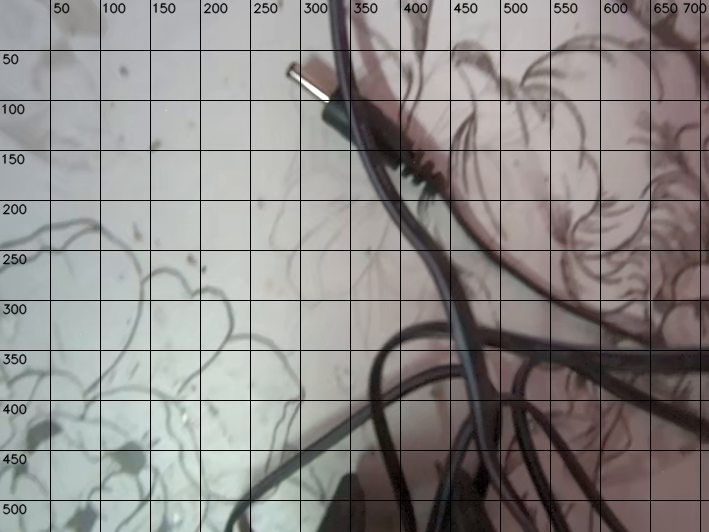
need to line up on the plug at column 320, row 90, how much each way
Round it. 1 centimetre to the left, 7 centimetres up
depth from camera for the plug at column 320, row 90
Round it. 9 centimetres
